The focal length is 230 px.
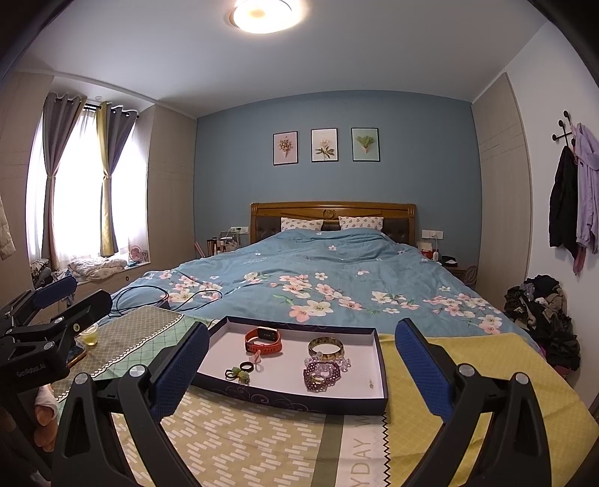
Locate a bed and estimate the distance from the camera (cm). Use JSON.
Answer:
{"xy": [337, 277], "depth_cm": 108.4}

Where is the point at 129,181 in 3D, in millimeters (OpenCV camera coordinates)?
(-2034, -923, 2064)

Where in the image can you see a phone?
(77, 356)

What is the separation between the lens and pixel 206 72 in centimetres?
154.3

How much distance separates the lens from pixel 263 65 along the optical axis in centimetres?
159.4

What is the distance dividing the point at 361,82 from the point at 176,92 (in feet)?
6.707

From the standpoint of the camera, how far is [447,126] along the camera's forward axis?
6.142ft

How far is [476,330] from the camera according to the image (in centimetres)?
51.7

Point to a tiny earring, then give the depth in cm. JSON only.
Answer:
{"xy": [371, 382], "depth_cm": 28.8}

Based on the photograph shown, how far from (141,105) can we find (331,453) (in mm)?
3219

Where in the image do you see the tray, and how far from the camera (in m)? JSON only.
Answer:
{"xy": [300, 401], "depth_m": 0.238}

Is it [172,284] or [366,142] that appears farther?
[366,142]

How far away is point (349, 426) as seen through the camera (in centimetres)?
21.3

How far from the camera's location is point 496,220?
1.650m

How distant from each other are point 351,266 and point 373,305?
59.9 cm

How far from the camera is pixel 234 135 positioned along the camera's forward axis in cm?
254.1

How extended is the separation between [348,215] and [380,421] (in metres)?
2.203

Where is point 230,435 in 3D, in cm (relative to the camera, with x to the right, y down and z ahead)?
(-8.0, 19.9, 19.6)

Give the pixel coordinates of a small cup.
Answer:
(90, 333)

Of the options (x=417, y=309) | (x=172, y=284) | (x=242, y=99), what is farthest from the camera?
(x=242, y=99)

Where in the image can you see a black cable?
[150, 296]

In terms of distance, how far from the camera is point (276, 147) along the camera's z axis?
2.439 m

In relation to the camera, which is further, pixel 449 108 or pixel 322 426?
pixel 449 108
